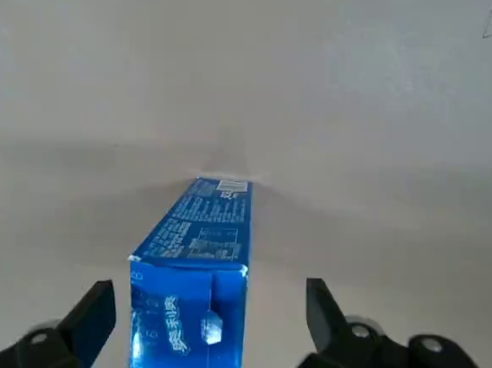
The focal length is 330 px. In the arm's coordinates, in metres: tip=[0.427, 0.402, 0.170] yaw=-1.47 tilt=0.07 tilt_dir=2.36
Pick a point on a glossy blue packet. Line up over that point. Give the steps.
Glossy blue packet: pixel (188, 308)
Going straight down, the gripper lands at: (213, 281)
Offset right in the picture ≈ -0.010 m
Offset up in the picture ≈ -0.005 m
Picture right, in the arm's axes = (cos(yaw), sin(yaw)) = (cos(-1.47), sin(-1.47)) = (0.101, -0.995)
Picture up, in the arm's axes = (-sin(yaw), cos(yaw)) = (0.995, 0.101)
Move = offset right * picture right + offset up * picture up = -0.010 * (0.101, -0.995) + (-0.005) * (0.995, 0.101) = (-0.006, 0.009) m
Goal = tip + move = (0.427, 0.402) + (-0.006, 0.009) = (0.421, 0.411) m
Length of the move = sqrt((-0.006)^2 + 0.009^2) = 0.011 m
Lined up before moving (within 0.02 m)? 0.011 < 0.02, so yes
